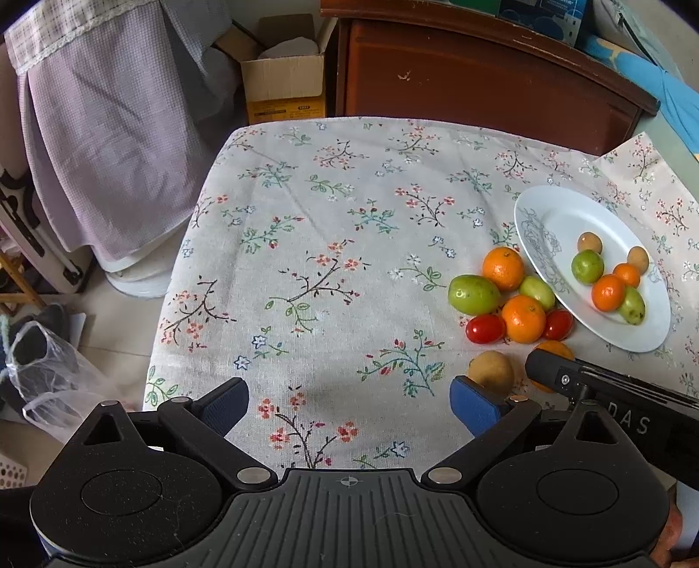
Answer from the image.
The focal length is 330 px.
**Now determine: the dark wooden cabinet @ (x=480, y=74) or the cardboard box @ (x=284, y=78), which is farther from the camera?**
The cardboard box

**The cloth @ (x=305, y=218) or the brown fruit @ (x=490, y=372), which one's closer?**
The brown fruit

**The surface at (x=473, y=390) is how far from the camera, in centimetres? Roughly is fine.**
Approx. 12cm

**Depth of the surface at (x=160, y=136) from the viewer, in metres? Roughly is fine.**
Approx. 0.36m

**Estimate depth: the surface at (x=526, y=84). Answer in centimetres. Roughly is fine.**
Approx. 29cm

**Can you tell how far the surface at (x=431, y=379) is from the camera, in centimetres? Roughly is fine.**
Approx. 19cm

